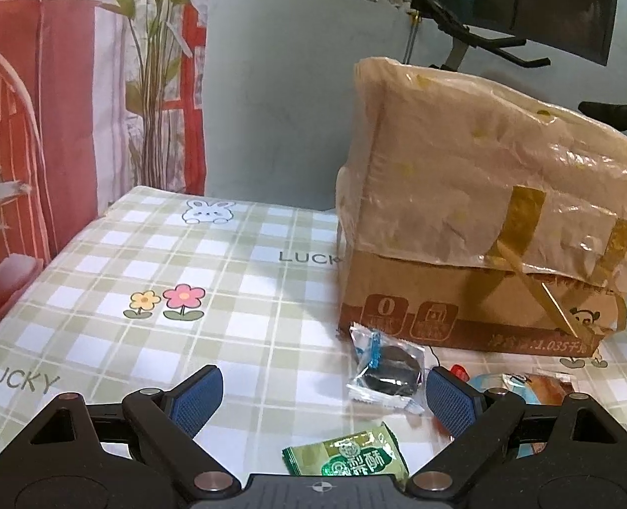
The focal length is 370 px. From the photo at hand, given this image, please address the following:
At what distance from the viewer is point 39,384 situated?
225 millimetres

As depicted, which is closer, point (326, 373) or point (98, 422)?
point (98, 422)

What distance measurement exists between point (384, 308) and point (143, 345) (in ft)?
0.67

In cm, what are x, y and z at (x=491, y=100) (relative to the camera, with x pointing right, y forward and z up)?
(11.3, 20.6, 10.1)

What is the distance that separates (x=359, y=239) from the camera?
270 mm

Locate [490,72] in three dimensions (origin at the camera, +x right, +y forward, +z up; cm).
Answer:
(74.7, 133.3, 79.7)

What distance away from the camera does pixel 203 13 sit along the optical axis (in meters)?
0.66

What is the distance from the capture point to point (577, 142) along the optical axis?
208mm

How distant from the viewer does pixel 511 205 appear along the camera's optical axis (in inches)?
9.45

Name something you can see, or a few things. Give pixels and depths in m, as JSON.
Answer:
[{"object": "green packet", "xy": [344, 457], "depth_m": 0.204}, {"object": "taped cardboard box", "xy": [489, 225], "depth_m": 0.251}, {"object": "checked tablecloth", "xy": [96, 295], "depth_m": 0.327}]

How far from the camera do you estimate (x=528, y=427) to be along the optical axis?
0.08 m

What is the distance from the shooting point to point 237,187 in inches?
52.39

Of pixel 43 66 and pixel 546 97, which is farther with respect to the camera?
pixel 546 97

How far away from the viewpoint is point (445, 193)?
24.3 centimetres

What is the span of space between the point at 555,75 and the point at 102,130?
4.968 ft

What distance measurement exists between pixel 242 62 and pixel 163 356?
1092mm

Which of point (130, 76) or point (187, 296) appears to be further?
point (130, 76)

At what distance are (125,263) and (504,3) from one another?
182.8cm
